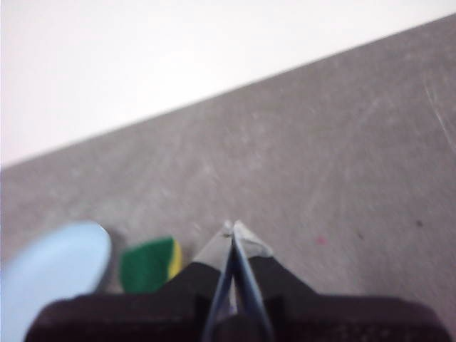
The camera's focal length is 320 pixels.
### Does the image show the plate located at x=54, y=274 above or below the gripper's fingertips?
Below

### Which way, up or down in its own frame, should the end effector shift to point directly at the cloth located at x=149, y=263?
Down

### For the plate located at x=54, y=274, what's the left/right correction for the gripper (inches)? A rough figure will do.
9 in left

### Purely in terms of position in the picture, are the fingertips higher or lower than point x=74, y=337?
Higher

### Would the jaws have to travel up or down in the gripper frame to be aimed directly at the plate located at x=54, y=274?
Down

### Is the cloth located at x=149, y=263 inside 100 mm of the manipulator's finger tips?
No

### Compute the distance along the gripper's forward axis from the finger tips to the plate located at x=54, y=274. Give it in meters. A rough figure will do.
Around 0.24 m

